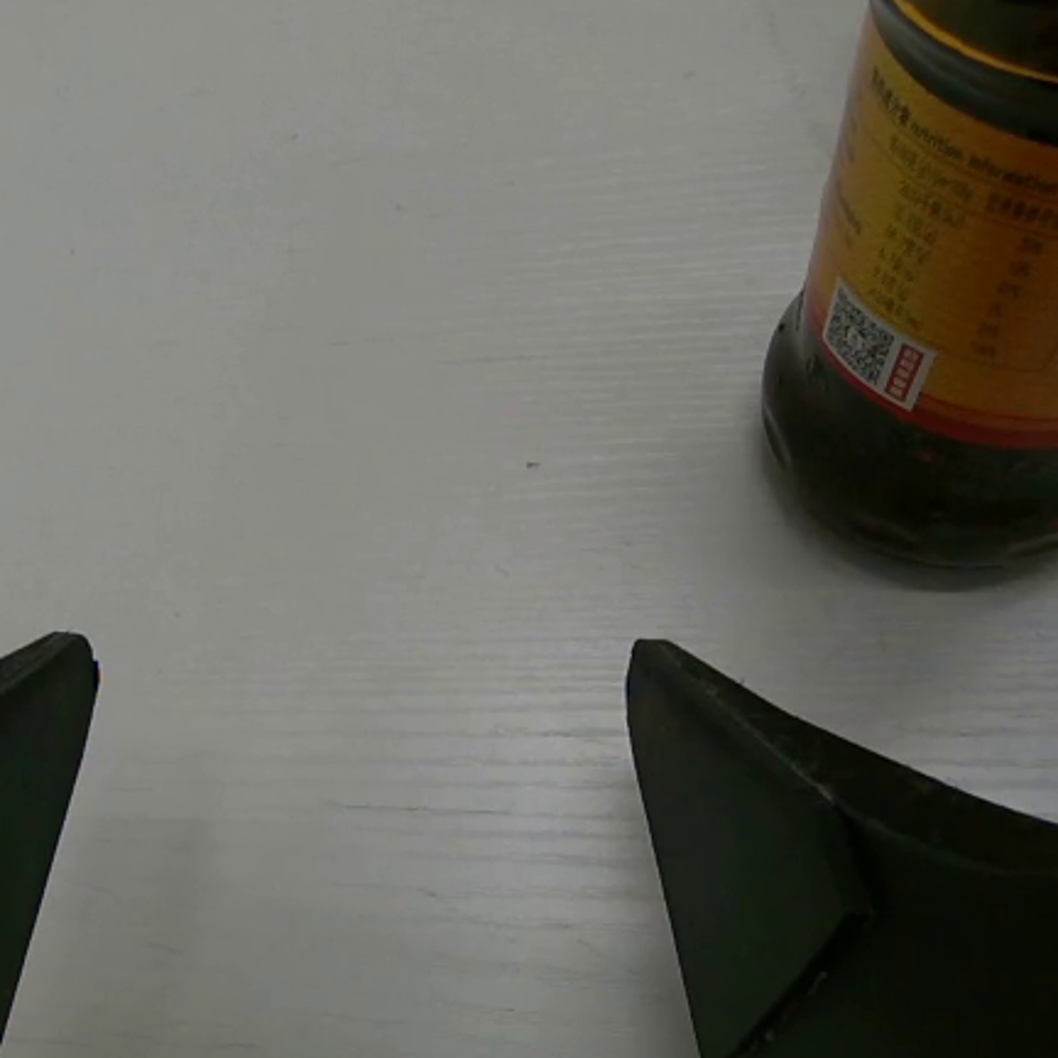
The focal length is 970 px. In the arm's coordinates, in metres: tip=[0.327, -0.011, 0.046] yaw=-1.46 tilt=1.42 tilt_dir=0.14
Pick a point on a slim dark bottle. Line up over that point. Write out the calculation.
Slim dark bottle: at (980, 356)
Where the gripper would land: (400, 743)
Offset right in the image ~ 0.092 m
Offset up in the image ~ 0.027 m
Image right, in the arm's axes = (cos(yaw), sin(yaw)) = (cos(-1.46), sin(-1.46)) = (0.111, -0.994)
Image up, in the arm's axes = (-sin(yaw), cos(yaw)) = (0.994, 0.111)
Move = offset right * image right + offset up * image up = 0.092 * (0.111, -0.994) + 0.027 * (0.994, 0.111) = (0.037, -0.088) m
New position = tip + move = (0.327, -0.011) + (0.037, -0.088) = (0.364, -0.099) m
Distance to move = sqrt(0.037**2 + (-0.088)**2) = 0.095 m
Lined up before the move (within 0.02 m)? 0.095 >= 0.02, so no
